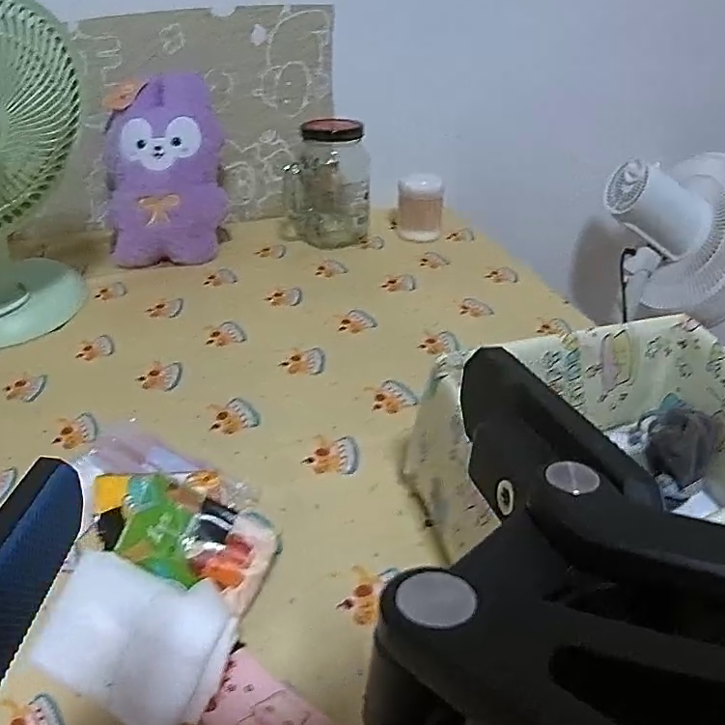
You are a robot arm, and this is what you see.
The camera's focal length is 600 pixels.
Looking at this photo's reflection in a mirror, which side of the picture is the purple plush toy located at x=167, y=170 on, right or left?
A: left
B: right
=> B: right
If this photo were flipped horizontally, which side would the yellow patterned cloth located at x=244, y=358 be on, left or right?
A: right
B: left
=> A: right
